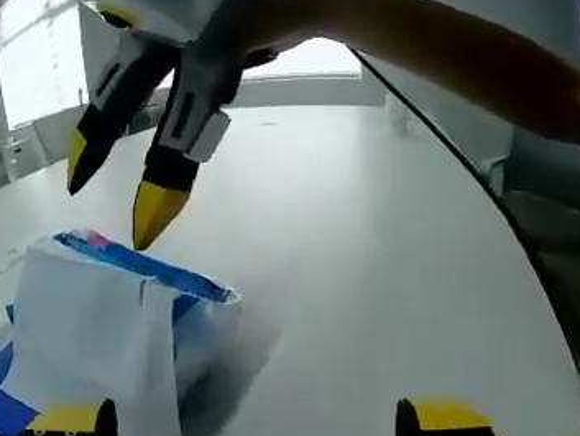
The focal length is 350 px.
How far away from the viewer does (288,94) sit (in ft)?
7.298

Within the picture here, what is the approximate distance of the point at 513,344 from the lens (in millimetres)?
191

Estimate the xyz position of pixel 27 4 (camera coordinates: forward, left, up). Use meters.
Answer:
(2.588, 2.995, 2.605)

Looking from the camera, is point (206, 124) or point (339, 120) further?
point (339, 120)

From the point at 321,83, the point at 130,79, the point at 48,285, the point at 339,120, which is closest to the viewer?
the point at 48,285

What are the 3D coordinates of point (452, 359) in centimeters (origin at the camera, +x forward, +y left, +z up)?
(18.9, -10.5, -8.7)

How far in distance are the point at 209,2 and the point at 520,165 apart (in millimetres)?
1627

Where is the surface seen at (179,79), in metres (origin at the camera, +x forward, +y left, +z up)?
(0.184, 0.063, 0.081)

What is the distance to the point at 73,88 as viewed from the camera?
2818 millimetres

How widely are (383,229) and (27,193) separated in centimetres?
75.0

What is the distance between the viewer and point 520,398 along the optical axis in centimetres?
15.0

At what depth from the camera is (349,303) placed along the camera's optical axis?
0.251 meters

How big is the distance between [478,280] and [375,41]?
208 mm

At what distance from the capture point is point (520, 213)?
1226 millimetres

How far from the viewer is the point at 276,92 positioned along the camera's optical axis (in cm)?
224.5

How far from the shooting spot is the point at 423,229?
357 millimetres

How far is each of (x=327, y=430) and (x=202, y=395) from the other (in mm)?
74

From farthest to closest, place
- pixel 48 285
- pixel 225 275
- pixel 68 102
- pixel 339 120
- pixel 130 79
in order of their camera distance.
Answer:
1. pixel 68 102
2. pixel 339 120
3. pixel 225 275
4. pixel 130 79
5. pixel 48 285

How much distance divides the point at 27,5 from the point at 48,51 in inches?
34.18

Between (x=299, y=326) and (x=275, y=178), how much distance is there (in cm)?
34.3

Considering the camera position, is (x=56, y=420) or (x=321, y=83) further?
(x=321, y=83)

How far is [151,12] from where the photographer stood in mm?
133

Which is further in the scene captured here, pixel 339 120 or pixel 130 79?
pixel 339 120
